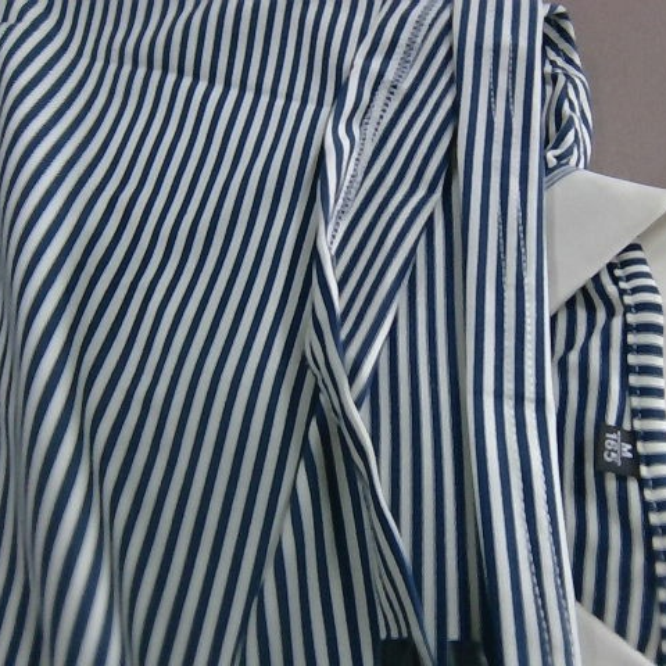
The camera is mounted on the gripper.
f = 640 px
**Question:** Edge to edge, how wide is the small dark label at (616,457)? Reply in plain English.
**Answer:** The small dark label at (616,457) is roughly 0.5 inches across.

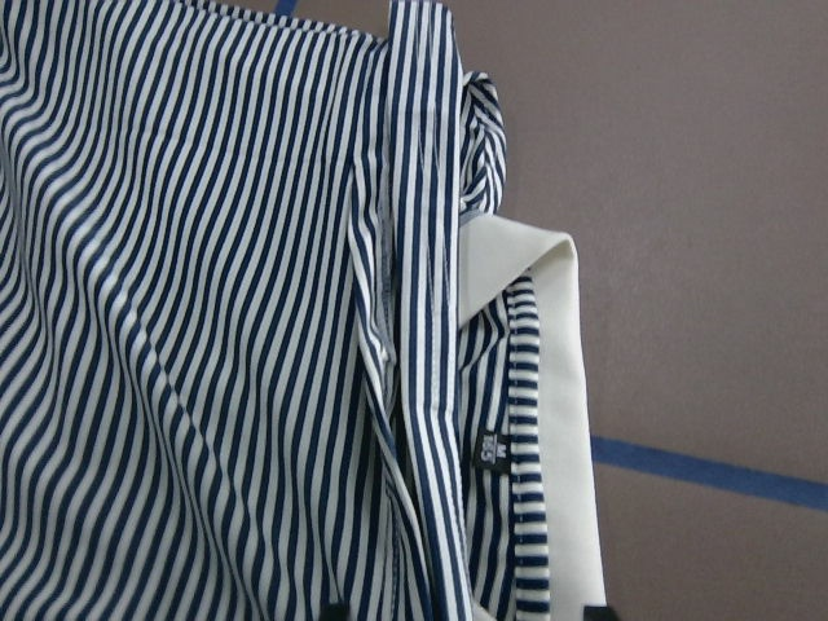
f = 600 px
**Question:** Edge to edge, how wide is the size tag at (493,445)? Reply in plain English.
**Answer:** The size tag at (493,445) is roughly 0.5 inches across.

